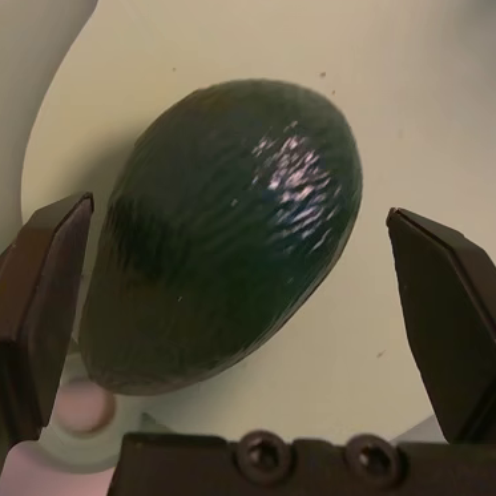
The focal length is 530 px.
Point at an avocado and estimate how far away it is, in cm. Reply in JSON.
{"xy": [232, 210], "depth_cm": 11.2}
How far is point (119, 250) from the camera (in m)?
0.125
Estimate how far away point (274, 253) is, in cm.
11.2
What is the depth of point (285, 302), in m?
0.118
